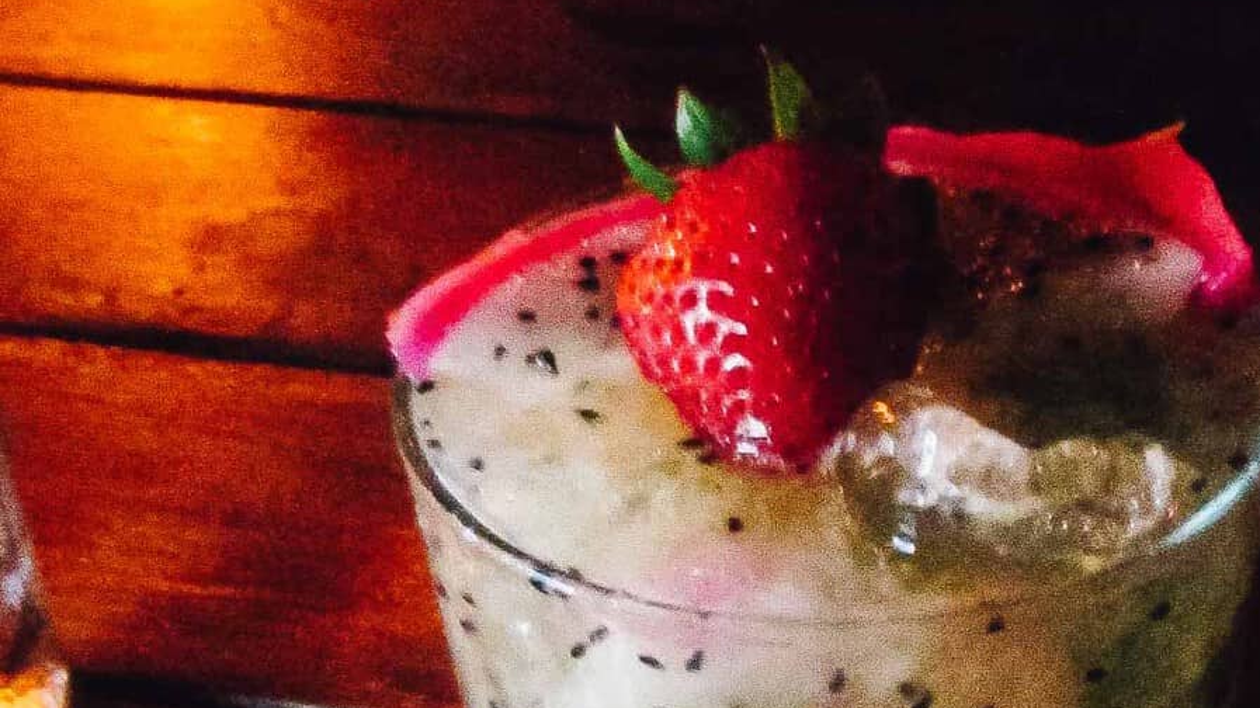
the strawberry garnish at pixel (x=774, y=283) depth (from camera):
30.6 centimetres
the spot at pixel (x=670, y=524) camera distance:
30.7 centimetres
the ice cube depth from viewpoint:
30.0 centimetres
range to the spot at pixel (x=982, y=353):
32.3 centimetres
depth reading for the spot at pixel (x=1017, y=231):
33.4 centimetres
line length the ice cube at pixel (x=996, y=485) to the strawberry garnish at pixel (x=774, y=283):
3.0 centimetres
